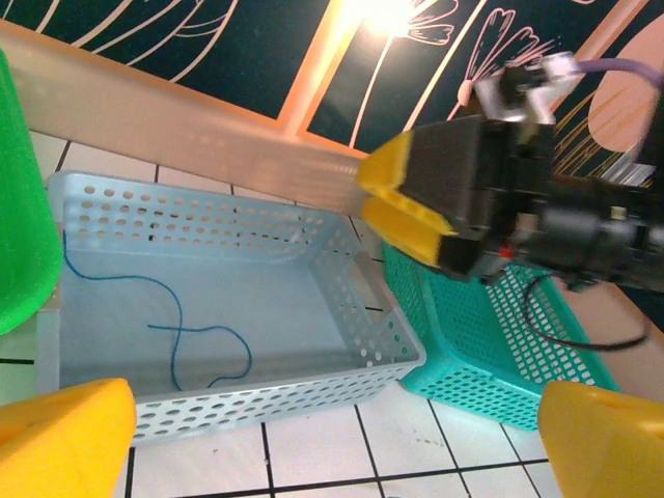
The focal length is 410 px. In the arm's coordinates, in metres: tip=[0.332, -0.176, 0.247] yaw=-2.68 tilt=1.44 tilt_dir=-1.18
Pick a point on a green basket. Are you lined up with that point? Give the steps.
Green basket: at (31, 253)
Going straight down, the gripper lands: below the image
Gap right in the image ≈ -0.134 m
Gap up in the image ≈ 0.145 m
Image right, in the arm's axes = (cos(yaw), sin(yaw)) = (cos(-2.68), sin(-2.68)) = (-0.895, -0.445)
Image up, in the arm's axes = (-sin(yaw), cos(yaw)) = (0.445, -0.895)
Move = gap right * image right + gap up * image up = -0.134 * (-0.895, -0.445) + 0.145 * (0.445, -0.895) = (0.184, -0.070) m
Goal = tip + move = (0.332, -0.176) + (0.184, -0.070) = (0.516, -0.246) m
Distance to move = sqrt(0.184^2 + (-0.070)^2) = 0.197 m
Lined up (within 0.02 m)? 0.197 >= 0.02, so no
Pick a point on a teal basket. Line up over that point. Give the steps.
Teal basket: at (490, 368)
Going straight down, the gripper lands: below the image
Gap right in the image ≈ 0.224 m
Gap up in the image ≈ 0.181 m
Image right, in the arm's axes = (cos(yaw), sin(yaw)) = (cos(-2.68), sin(-2.68)) = (-0.895, -0.445)
Image up, in the arm's axes = (-sin(yaw), cos(yaw)) = (0.445, -0.895)
Move = gap right * image right + gap up * image up = 0.224 * (-0.895, -0.445) + 0.181 * (0.445, -0.895) = (-0.120, -0.262) m
Goal = tip + move = (0.332, -0.176) + (-0.120, -0.262) = (0.212, -0.438) m
Distance to move = sqrt((-0.120)^2 + (-0.262)^2) = 0.288 m
Lined up before moving (within 0.02 m)? 0.288 >= 0.02, so no
